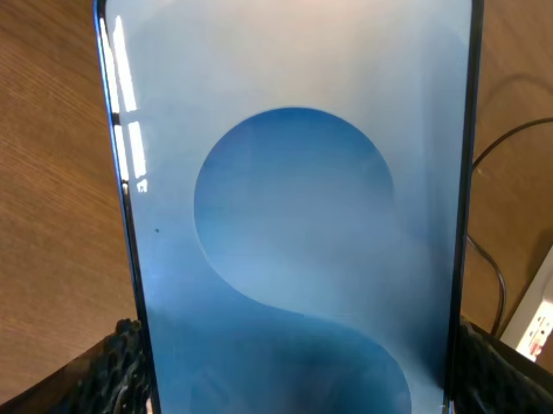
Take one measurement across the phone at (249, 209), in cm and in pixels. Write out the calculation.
Actual size ≈ 7.9 cm
Endpoints: (123, 209), (467, 209)
Size in the image = 467 - 123 = 344 px
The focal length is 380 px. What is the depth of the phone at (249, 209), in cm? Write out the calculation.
Distance from the camera = focal length × actual size / size in the image = 380 × 7.9 / 344 = 8.7 cm
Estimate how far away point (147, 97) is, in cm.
7.9
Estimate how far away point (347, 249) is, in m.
0.088
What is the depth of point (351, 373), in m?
0.095
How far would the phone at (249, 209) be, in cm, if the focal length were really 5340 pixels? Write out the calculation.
Distance from the camera = focal length × actual size / size in the image = 5340 × 7.9 / 344 = 122.6 cm
